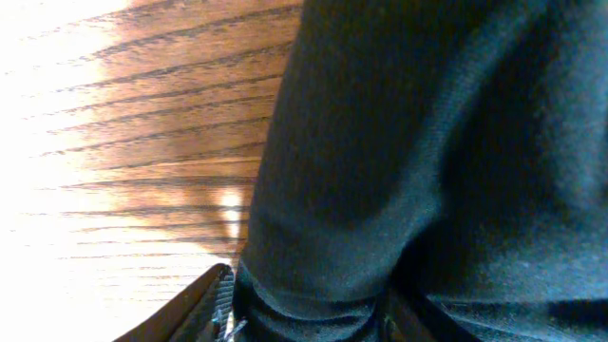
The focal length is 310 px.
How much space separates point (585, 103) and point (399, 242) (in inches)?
2.14

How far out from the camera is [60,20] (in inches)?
2.83

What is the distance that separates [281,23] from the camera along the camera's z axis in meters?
0.073

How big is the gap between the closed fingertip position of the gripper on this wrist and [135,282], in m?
0.060

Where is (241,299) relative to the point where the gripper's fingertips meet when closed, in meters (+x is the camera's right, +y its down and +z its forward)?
(-0.019, 0.007, 0.002)

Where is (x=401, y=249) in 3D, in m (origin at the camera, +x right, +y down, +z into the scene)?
(0.027, 0.022, 0.086)

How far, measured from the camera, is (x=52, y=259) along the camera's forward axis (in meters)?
0.103

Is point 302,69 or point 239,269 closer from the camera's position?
point 302,69

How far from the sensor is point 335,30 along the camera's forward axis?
7.0 cm

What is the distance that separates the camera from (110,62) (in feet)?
0.249

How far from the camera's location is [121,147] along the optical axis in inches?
3.37

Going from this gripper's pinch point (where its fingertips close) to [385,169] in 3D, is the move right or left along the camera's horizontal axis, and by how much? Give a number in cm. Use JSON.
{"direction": "right", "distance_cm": 2.1}

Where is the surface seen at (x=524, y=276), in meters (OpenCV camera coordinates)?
(0.060, 0.028, 0.083)

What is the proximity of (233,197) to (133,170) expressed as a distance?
1.16 inches

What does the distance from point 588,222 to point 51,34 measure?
5.52 inches

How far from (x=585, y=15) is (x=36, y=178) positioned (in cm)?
14.5

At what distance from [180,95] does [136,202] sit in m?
0.038

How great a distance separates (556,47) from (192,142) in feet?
0.299

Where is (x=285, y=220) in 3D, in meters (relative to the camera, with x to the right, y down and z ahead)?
(-0.005, 0.013, 0.083)

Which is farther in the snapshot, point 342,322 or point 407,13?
point 342,322

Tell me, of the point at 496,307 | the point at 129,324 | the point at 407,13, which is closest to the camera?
the point at 407,13

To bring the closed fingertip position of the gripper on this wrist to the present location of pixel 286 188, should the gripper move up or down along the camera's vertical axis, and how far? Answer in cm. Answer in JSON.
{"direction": "up", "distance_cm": 2.9}

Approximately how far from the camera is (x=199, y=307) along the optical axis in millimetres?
69

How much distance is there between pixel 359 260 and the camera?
3.21 inches

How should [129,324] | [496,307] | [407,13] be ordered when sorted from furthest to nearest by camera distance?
[129,324], [496,307], [407,13]

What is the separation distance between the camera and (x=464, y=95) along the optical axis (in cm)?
7.4

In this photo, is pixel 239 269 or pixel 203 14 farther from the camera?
pixel 239 269
